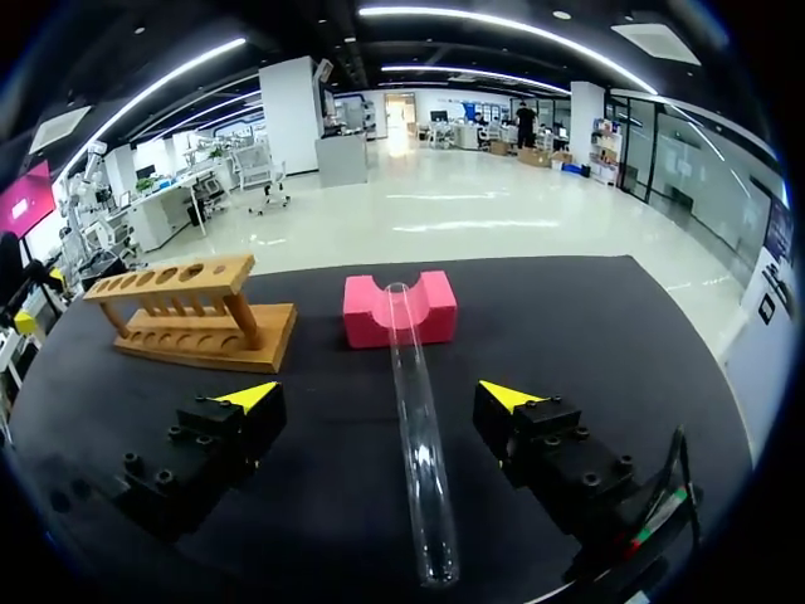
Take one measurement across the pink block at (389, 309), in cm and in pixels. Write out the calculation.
Actual size ≈ 7.7 cm
Opposite edges: (343, 313), (455, 305)
Size in pixels = sqrt((455 - 343)^2 + (313 - 305)^2) = 112 px
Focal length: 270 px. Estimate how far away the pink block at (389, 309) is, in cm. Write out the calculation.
Depth = focal length * actual size / size in pixels = 270 * 7.7 / 112 = 18.6 cm
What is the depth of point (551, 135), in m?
4.374
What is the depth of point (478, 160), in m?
4.443
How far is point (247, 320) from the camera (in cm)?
17.1
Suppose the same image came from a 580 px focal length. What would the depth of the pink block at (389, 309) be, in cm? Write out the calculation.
Depth = focal length * actual size / size in pixels = 580 * 7.7 / 112 = 39.9 cm
